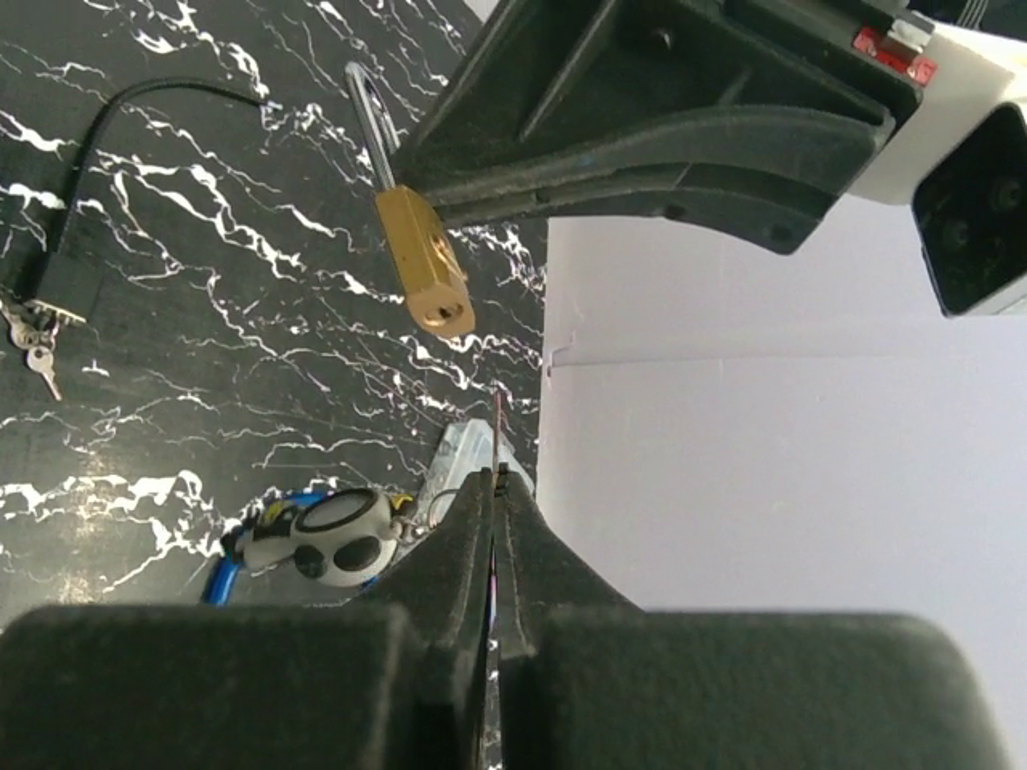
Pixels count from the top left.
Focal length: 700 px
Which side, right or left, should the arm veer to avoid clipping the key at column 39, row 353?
right
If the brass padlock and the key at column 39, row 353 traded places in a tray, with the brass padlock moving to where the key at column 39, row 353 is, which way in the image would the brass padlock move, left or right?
left
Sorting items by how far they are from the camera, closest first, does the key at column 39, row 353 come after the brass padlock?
yes
